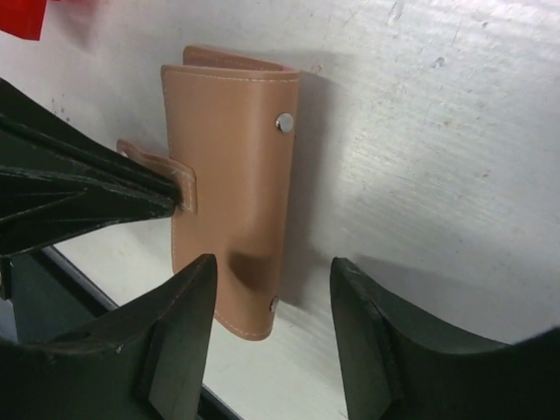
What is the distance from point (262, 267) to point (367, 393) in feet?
0.23

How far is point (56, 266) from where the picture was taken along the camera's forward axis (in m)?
0.34

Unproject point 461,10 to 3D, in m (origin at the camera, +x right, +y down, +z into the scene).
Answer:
(0.052, -0.057, 0.112)

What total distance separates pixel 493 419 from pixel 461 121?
95 millimetres

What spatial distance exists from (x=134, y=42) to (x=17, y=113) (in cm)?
7.8

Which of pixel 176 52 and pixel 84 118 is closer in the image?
pixel 176 52

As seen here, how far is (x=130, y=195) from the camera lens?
0.16 metres

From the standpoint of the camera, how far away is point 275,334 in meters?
0.19

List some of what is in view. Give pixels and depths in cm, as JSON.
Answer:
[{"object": "snap stud", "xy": [284, 122], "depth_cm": 13.1}]

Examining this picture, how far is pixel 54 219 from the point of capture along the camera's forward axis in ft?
0.56

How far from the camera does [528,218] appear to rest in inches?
4.51

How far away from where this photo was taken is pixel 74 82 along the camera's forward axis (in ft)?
0.78

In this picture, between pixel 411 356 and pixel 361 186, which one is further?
pixel 361 186

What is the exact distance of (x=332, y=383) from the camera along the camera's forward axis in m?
0.18

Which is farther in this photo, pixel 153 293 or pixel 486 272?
pixel 486 272

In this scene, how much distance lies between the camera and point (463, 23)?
0.369 ft

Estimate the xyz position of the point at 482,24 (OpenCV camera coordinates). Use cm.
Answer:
(5.7, -5.2, 11.0)
